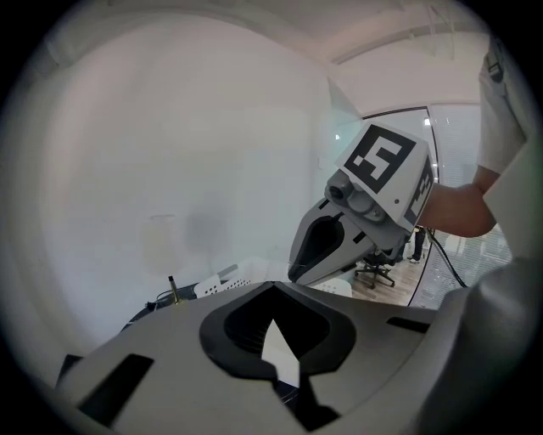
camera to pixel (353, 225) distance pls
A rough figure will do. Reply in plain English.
The scene depth at pixel (353, 225) is 11cm.
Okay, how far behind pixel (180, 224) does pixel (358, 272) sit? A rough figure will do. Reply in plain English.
Seen from the camera, pixel (358, 272) lies further off than pixel (180, 224) by about 158cm.
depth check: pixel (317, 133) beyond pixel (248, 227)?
Yes.
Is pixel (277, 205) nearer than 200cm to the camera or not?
Yes.
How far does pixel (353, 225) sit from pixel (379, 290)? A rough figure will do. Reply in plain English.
From pixel (379, 290) to pixel (353, 225) it is 247cm.
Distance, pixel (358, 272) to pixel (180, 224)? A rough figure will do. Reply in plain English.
Going straight from pixel (358, 272) to pixel (180, 224) covers 280cm.
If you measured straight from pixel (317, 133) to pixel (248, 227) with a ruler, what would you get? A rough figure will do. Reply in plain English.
The estimated distance from pixel (248, 227) to pixel (317, 133) is 95cm.
